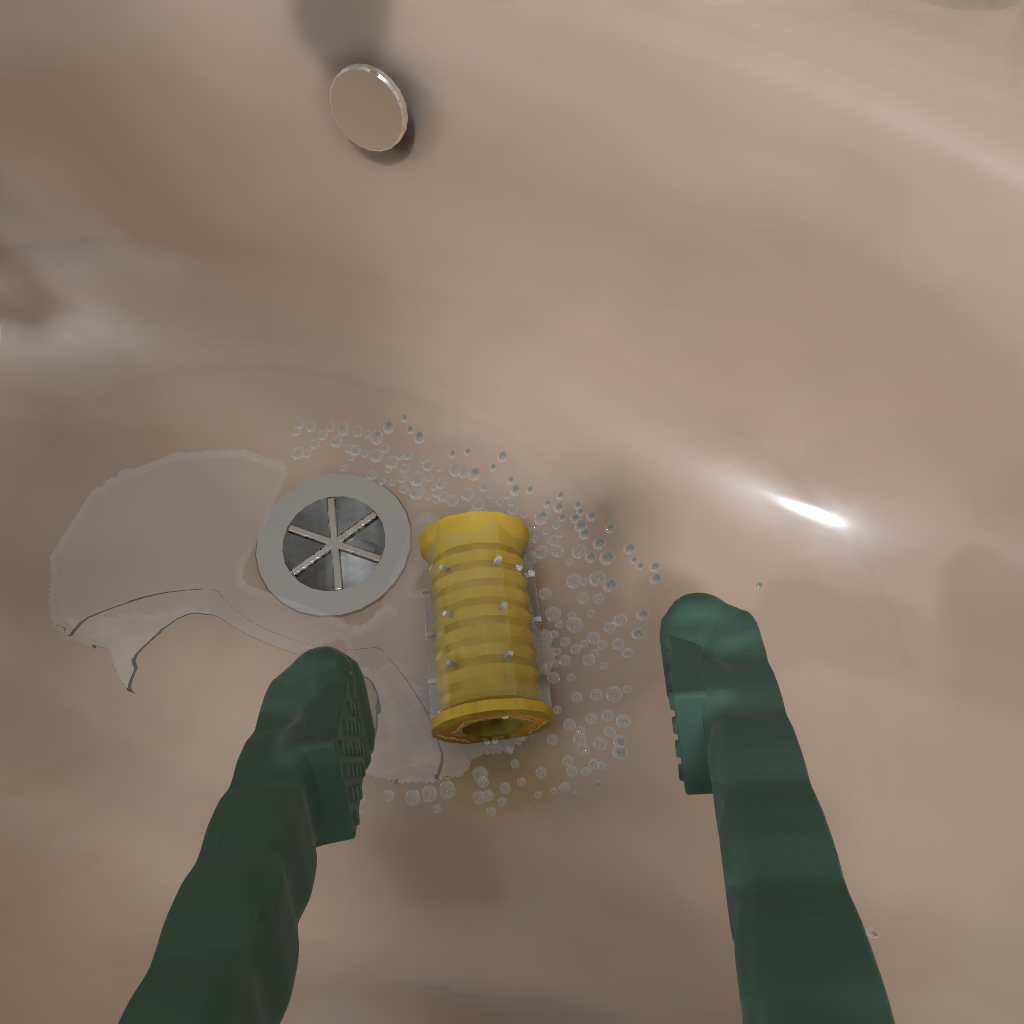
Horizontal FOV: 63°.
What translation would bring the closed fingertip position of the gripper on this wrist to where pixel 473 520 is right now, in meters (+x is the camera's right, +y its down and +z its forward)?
(-0.012, -0.032, 0.083)

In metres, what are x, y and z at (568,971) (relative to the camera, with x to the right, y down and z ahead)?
(0.014, 0.115, 0.207)

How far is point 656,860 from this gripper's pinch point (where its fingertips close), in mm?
90

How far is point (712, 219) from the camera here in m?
0.23

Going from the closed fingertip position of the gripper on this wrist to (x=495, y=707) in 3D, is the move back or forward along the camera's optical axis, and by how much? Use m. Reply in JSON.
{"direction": "forward", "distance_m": 0.055}

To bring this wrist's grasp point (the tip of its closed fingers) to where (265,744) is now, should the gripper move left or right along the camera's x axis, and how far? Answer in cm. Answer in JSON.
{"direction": "left", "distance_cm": 4.2}

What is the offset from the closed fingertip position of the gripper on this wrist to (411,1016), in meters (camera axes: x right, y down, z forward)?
(-0.025, 0.087, 0.030)

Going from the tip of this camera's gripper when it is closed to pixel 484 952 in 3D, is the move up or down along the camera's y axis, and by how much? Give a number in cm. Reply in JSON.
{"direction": "down", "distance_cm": 7.8}

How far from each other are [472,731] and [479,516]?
0.06 meters

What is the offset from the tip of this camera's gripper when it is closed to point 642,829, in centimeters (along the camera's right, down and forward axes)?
(3.6, 5.4, 6.1)

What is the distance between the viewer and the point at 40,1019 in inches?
7.17

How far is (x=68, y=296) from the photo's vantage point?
0.997 ft

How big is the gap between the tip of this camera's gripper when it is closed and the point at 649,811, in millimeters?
90

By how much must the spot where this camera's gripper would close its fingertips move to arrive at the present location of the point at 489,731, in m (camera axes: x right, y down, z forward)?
(-0.007, 0.031, 0.078)

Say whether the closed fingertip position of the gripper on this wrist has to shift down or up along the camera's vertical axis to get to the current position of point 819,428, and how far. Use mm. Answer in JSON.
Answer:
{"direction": "up", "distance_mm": 59}

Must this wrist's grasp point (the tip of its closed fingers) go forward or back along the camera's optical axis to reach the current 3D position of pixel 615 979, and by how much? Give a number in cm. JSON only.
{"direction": "forward", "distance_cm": 3.5}

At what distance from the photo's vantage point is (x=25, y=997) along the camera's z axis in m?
0.19

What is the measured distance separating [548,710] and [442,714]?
0.099 feet

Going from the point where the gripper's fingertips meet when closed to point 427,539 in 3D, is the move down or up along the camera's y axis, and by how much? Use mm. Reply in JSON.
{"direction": "up", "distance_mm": 26}
